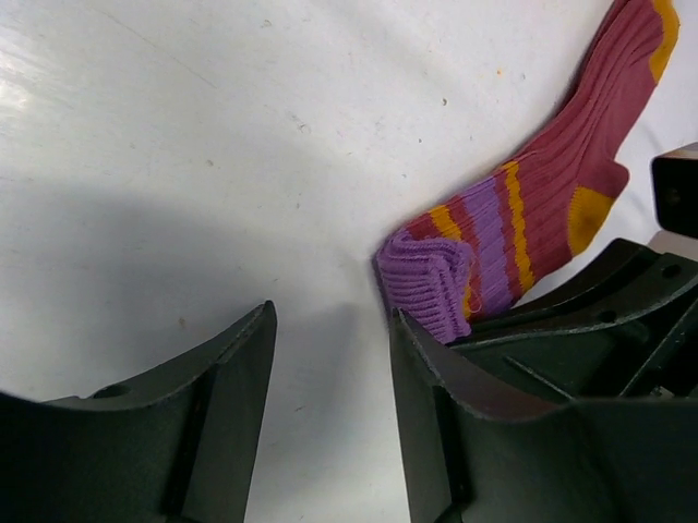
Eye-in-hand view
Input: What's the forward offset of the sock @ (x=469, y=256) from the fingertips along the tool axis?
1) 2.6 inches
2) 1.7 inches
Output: 2
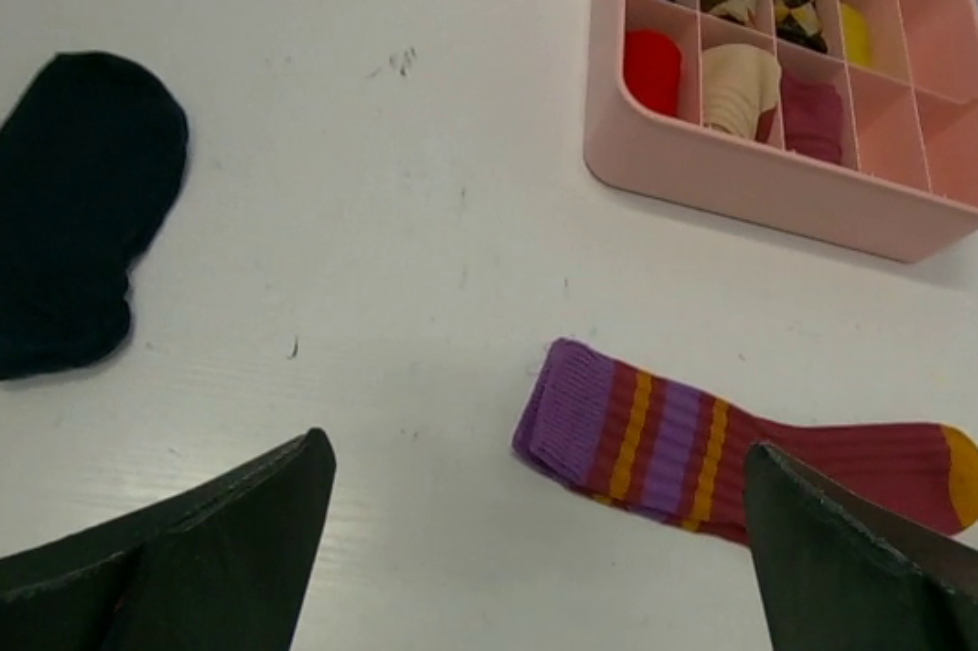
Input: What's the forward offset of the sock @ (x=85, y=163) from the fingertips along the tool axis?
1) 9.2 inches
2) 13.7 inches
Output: 1
